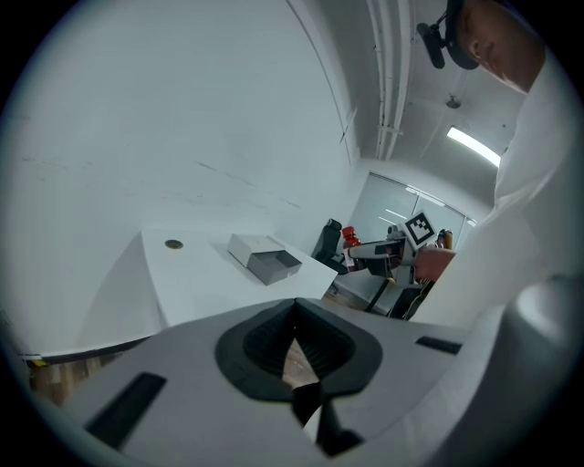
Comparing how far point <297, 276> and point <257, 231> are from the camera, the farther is point <257, 231>.
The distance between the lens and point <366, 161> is 80.4 in.
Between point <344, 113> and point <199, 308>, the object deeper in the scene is point <344, 113>.
